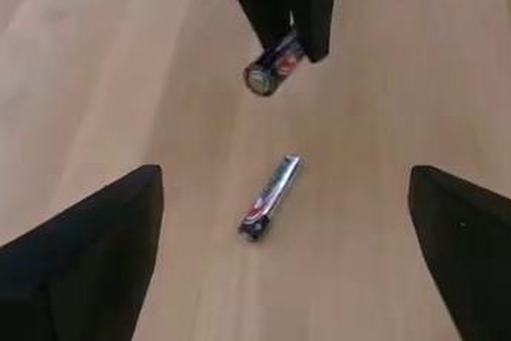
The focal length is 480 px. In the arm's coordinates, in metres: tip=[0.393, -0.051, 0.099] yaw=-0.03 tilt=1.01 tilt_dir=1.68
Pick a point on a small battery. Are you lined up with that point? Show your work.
Small battery: at (256, 221)
Going straight down, the gripper lands at: (338, 308)
Error right in the image ~ -0.032 m
Error up in the image ~ 0.038 m
Image right, in the arm's axes = (cos(yaw), sin(yaw)) = (cos(-0.03), sin(-0.03)) = (1.000, -0.030)
Image up, in the arm's axes = (-sin(yaw), cos(yaw)) = (0.030, 1.000)
Move = error right * image right + error up * image up = -0.032 * (1.000, -0.030) + 0.038 * (0.030, 1.000) = (-0.031, 0.039) m
Target = tip + move = (0.393, -0.051) + (-0.031, 0.039) = (0.362, -0.012) m
Length of the move = sqrt((-0.031)**2 + 0.039**2) = 0.050 m
Lined up (within 0.02 m)? 0.050 >= 0.02, so no
